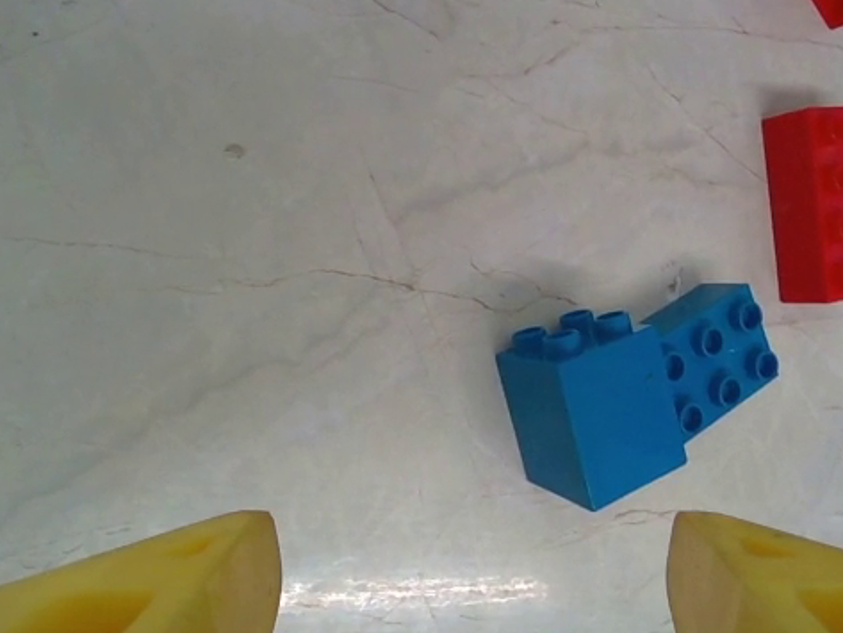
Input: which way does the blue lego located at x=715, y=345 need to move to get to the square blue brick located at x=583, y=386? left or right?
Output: left
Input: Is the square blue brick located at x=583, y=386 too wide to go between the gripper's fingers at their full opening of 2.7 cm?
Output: yep
